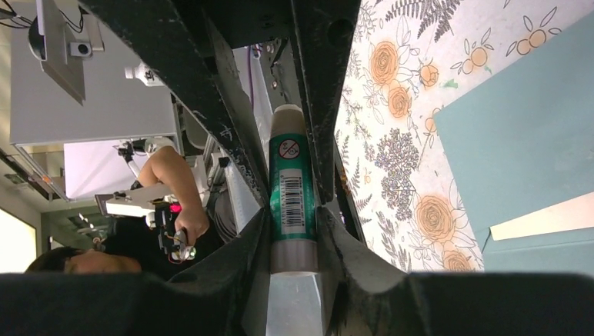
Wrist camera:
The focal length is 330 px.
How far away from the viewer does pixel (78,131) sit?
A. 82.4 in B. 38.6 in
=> A
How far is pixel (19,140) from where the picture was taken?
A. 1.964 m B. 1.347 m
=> A
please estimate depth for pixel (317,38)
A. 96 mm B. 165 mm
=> A
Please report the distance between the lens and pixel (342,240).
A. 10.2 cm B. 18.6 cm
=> A
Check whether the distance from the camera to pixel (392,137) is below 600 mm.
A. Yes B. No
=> A
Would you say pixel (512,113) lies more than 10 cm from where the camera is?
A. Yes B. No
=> A
